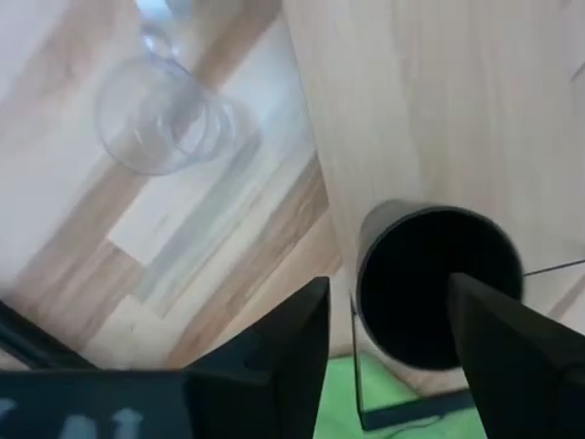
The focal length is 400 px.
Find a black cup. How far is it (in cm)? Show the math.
Position in the image: (424, 242)
Endpoints: (434, 370), (445, 206)
Size in the image = sqrt((445 - 434)^2 + (370 - 206)^2) = 164 px
True size: about 7.7 cm
Distance = focal length * true size / size in the image = 400 * 7.7 / 164 = 18.8 cm
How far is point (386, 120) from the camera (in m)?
0.292
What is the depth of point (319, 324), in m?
0.087
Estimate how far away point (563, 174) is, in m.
0.304
